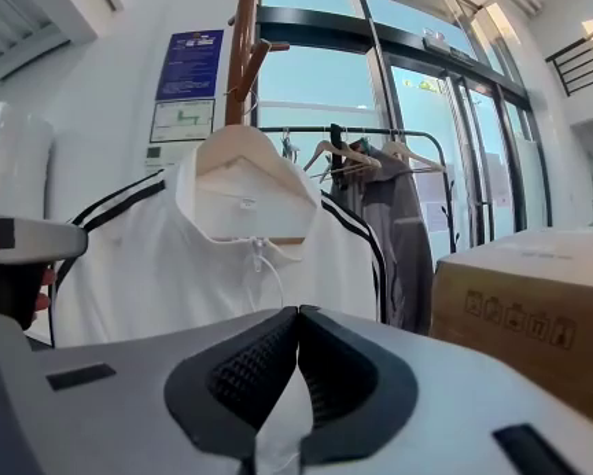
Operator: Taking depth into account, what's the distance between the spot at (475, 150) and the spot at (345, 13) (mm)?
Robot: 1785 mm.
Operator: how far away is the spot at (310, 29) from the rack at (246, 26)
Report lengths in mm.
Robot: 1420 mm.
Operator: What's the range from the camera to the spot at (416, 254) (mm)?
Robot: 680 mm.
